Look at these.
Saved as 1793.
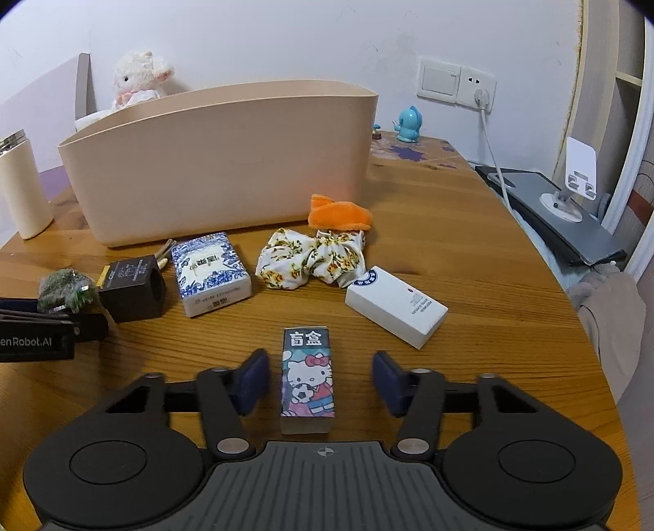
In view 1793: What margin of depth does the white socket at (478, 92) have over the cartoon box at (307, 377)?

336 mm

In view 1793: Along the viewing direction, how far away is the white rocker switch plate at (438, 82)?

474 mm

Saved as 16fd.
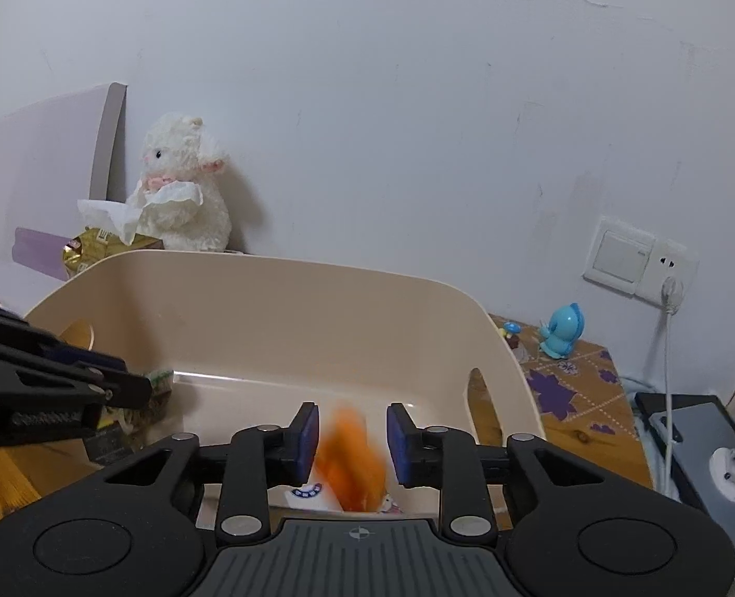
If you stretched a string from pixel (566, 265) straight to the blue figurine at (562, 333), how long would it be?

98 mm

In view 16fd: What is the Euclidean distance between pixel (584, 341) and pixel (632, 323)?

81 mm

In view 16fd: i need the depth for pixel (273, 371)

312 mm

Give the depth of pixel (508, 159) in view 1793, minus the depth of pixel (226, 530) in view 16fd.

517 mm

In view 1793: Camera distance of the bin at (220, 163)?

200 mm

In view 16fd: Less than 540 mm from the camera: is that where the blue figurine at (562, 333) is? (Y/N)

Y

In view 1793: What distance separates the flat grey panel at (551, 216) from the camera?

409 mm

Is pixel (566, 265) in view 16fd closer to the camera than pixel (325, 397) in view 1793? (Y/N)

N

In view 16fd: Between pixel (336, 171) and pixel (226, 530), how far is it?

483 mm

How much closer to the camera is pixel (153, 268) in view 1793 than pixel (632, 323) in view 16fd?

273 mm

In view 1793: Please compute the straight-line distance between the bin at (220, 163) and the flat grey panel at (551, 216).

505 mm

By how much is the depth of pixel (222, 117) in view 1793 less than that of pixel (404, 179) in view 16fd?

294 mm

